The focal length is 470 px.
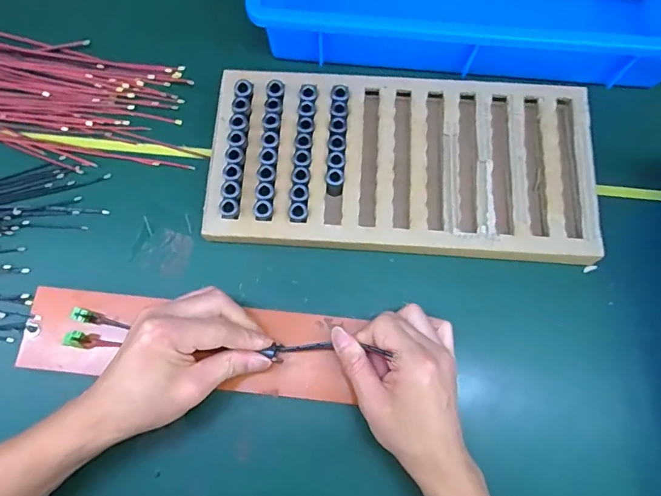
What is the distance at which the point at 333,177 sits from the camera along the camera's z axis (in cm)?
42.7

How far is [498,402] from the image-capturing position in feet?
1.407

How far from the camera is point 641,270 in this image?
1.383 feet

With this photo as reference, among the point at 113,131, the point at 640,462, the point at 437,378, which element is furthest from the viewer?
the point at 113,131

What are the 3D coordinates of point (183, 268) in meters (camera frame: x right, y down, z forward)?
(-0.137, 0.019, 0.435)

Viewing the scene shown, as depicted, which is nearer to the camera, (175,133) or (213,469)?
(213,469)

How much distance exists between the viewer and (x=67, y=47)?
493 mm

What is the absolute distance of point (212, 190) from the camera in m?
0.430

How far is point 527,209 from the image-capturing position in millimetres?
427

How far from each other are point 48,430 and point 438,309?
325 millimetres

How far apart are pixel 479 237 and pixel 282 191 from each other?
0.183 meters

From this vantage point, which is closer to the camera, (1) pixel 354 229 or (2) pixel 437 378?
(2) pixel 437 378

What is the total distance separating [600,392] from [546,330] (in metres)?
0.068

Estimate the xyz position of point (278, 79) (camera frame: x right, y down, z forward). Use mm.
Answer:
(-50, -163, 453)

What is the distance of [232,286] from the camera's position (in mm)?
429

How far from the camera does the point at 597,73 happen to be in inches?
18.26

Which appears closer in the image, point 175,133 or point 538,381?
point 538,381

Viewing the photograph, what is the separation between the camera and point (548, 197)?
429mm

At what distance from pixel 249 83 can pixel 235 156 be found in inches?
3.06

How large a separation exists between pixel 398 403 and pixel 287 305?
0.457 ft

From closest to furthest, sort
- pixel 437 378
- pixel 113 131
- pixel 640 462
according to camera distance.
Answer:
1. pixel 437 378
2. pixel 640 462
3. pixel 113 131

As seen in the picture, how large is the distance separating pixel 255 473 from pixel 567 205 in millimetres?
364

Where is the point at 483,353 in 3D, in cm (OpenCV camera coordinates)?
(14.2, 9.7, 43.4)
